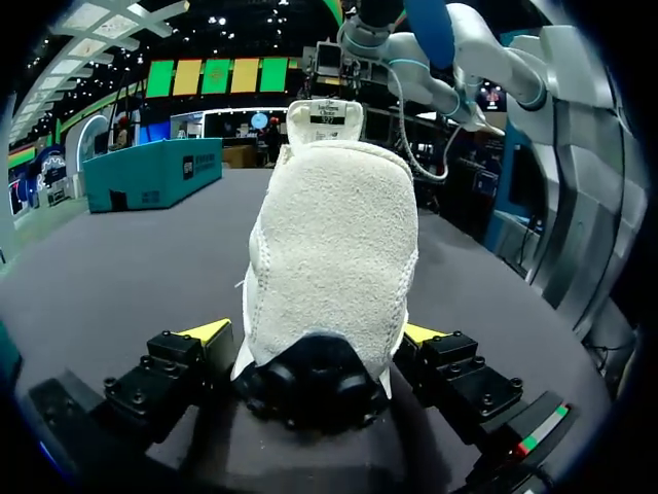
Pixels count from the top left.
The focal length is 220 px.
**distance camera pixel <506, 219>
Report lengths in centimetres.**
84.6

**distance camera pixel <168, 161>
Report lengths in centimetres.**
32.7

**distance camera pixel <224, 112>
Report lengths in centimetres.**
415.1

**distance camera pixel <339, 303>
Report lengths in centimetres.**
6.7

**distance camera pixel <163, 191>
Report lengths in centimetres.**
34.1

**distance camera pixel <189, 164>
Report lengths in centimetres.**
42.3

